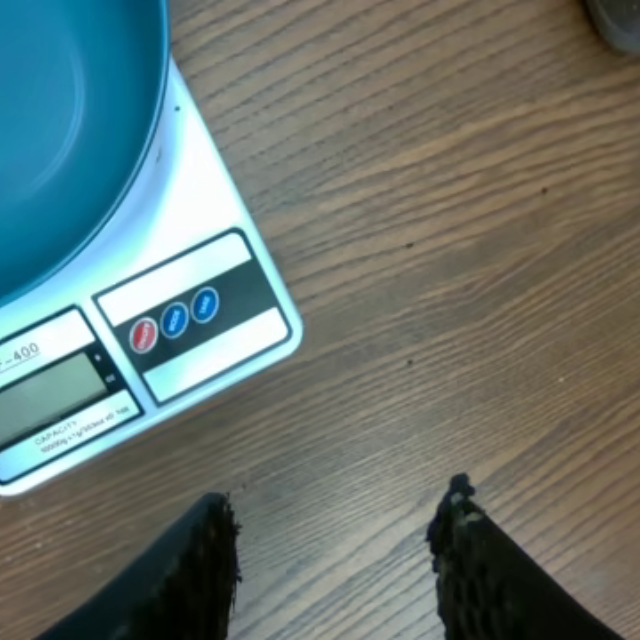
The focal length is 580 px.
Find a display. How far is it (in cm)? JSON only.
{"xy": [64, 384], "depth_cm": 24.0}
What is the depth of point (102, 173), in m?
0.21
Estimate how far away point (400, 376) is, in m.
0.29
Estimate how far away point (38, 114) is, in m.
0.21
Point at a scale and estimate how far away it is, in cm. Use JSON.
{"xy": [162, 319], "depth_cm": 24.4}
